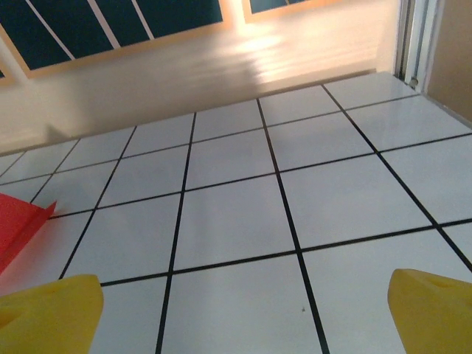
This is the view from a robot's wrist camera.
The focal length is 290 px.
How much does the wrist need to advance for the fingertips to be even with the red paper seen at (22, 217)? Estimated 0.178 meters.
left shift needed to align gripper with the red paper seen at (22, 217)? yes
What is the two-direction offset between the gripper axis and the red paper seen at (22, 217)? Shift 0.221 meters to the left and 0.094 meters down.
